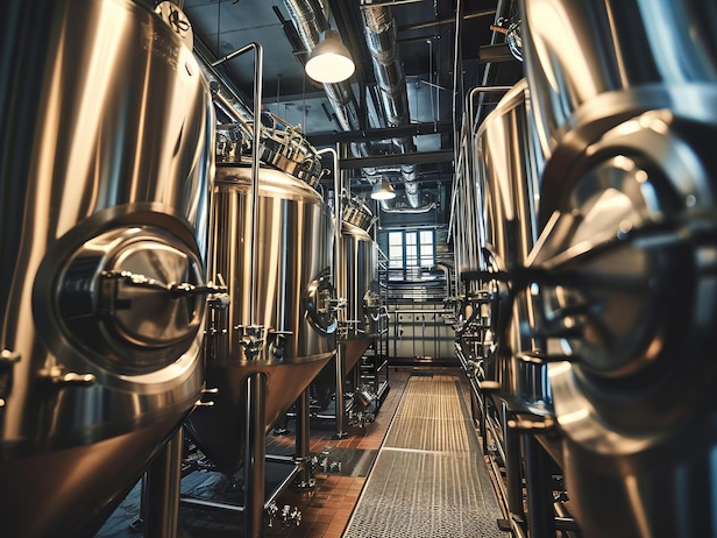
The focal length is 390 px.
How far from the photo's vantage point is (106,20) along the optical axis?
0.82 m

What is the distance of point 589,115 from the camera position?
44cm

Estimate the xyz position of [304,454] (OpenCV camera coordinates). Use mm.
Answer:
(-350, 1203, 2500)

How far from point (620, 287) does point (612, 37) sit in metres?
0.27

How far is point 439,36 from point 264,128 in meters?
1.96

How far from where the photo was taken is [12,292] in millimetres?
661

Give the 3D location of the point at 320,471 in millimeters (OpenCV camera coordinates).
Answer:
(-266, 1422, 2715)

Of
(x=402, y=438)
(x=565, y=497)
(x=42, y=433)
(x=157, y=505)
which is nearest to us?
(x=42, y=433)

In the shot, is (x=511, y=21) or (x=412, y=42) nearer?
(x=511, y=21)

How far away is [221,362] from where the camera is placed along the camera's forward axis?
5.54ft

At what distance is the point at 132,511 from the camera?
215 cm

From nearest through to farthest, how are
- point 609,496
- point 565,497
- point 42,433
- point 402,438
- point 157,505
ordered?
point 609,496 → point 42,433 → point 157,505 → point 565,497 → point 402,438

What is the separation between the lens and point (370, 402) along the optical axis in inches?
160

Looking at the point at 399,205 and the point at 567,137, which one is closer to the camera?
the point at 567,137

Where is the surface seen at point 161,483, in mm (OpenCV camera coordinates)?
(-656, 714, 1286)

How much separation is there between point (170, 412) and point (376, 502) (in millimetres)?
1702

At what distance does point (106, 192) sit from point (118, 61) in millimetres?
293

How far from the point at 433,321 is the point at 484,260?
6.90m

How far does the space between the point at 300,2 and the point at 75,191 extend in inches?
94.7

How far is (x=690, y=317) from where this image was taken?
0.99 ft

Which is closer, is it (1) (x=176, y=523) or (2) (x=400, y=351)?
(1) (x=176, y=523)

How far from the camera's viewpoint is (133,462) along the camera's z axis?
919 mm

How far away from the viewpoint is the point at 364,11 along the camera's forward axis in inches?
102
